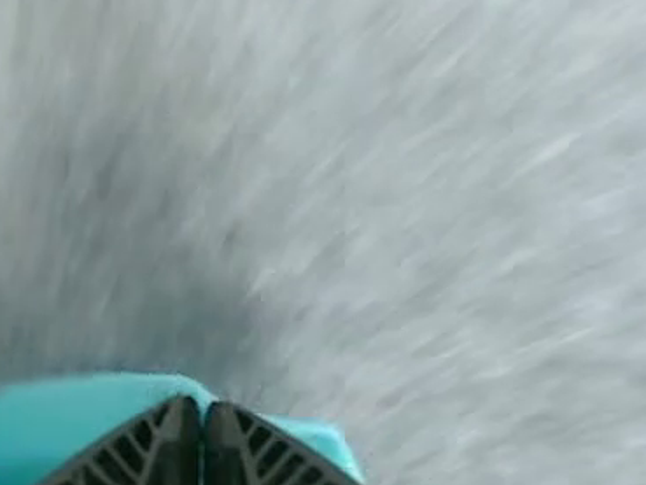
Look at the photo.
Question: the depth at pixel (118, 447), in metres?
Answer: ~0.11m

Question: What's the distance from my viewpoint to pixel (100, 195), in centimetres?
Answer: ~26cm

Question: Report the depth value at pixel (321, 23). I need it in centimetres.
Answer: ~25cm

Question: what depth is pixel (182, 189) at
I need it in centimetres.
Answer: ~25cm

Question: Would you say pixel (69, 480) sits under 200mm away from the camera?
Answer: yes

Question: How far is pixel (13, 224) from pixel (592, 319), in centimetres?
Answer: ~18cm

